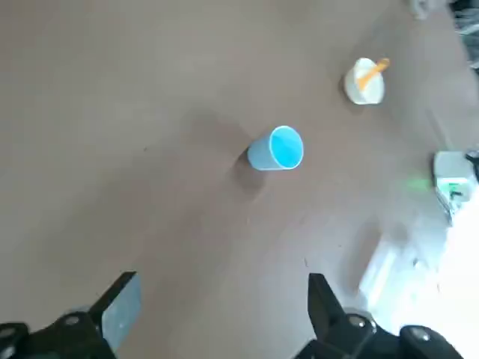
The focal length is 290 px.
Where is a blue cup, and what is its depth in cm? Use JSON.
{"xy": [288, 149], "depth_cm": 54.0}
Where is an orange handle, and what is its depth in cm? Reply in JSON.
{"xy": [383, 63], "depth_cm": 76.4}
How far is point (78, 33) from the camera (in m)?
0.418
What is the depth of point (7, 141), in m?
0.360
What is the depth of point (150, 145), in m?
0.459
